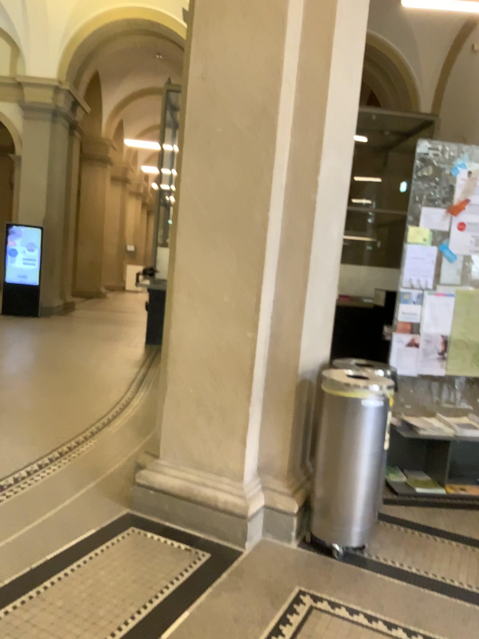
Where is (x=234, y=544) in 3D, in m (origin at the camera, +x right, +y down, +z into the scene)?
(-0.03, 1.15, 2.73)

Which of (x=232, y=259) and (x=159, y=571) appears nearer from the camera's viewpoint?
(x=159, y=571)

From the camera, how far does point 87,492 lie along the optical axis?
3.21 m

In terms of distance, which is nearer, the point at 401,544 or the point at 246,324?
the point at 246,324

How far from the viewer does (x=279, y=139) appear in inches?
108

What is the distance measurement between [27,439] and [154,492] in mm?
1503

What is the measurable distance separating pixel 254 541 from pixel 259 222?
5.33 ft

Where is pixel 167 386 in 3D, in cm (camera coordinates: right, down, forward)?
(-41, 39, 300)

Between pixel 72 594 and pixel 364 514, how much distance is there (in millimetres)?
1425

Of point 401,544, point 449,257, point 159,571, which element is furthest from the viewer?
point 449,257

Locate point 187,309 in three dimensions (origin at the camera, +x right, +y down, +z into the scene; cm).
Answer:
(-29, -4, 292)

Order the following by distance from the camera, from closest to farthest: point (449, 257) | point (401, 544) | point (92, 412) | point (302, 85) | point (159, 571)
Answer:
point (159, 571), point (302, 85), point (401, 544), point (449, 257), point (92, 412)

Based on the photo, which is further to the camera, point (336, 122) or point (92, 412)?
point (92, 412)

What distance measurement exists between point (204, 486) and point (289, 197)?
5.23ft

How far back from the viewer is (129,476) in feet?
11.4

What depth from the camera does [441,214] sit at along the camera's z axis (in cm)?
378

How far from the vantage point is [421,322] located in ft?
12.6

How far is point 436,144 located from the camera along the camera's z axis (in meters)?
3.88

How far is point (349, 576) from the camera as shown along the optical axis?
8.42 ft

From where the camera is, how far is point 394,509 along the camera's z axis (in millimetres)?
3404

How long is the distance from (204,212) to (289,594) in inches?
73.9

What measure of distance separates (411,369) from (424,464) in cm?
67

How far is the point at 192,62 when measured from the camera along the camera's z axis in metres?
2.85
